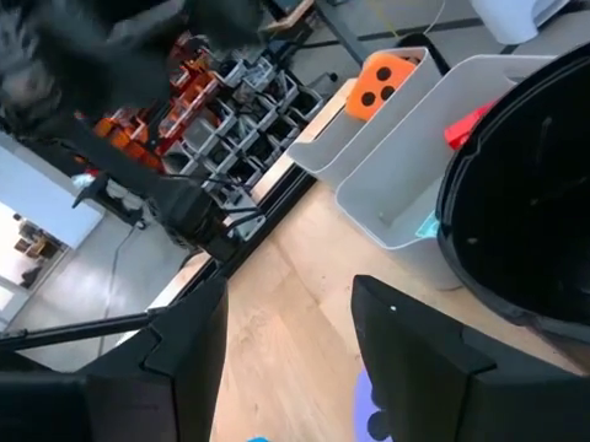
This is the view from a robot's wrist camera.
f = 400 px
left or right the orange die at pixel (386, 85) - Right.
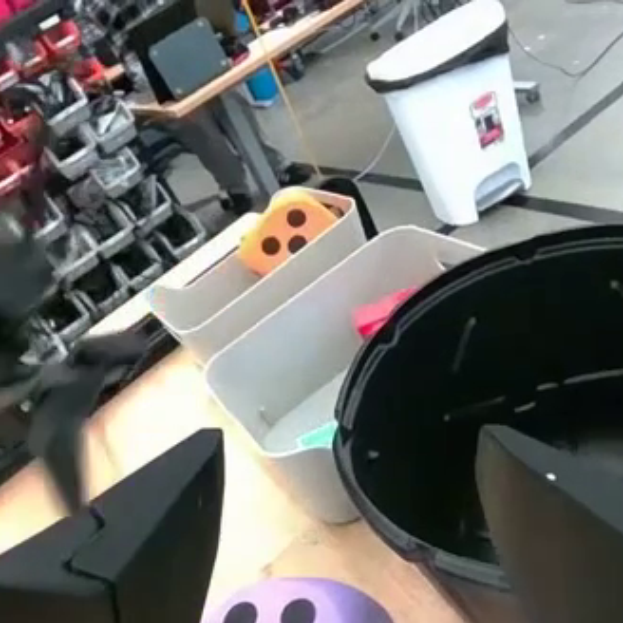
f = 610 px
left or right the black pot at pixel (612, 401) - Right.
